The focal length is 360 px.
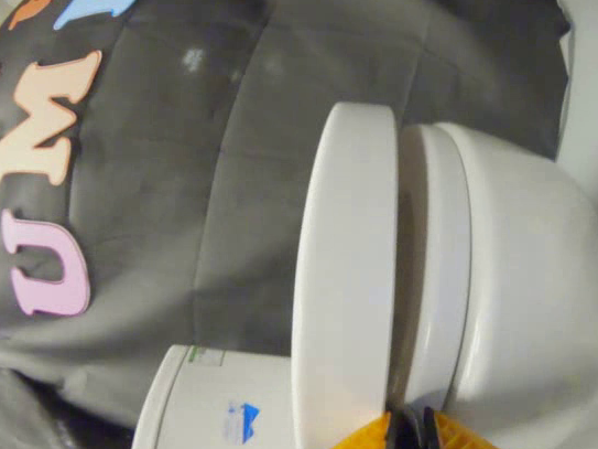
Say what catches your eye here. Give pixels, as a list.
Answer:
- seat (439, 271)
- toilet lid (345, 282)

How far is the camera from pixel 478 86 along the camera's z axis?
59.7 centimetres

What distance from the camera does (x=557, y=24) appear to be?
1.774 feet

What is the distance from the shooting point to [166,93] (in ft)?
2.213

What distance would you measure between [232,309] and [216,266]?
109 millimetres

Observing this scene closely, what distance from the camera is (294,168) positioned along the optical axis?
68.1cm

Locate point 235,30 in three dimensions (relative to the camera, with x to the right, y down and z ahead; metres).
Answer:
(-0.171, -0.461, 0.648)

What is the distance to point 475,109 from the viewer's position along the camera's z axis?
1.990ft

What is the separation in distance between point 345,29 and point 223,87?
0.875 ft

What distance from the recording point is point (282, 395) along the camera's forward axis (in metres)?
0.458

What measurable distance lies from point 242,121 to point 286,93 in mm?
102

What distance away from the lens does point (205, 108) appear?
67.7 cm

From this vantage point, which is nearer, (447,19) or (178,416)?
(178,416)

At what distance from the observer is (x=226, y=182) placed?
698 mm

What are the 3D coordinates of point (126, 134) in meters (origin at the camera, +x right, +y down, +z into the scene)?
(-0.385, -0.227, 0.691)

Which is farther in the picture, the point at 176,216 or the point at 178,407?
the point at 176,216

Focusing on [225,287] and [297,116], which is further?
[225,287]

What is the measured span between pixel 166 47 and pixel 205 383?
2.397 feet
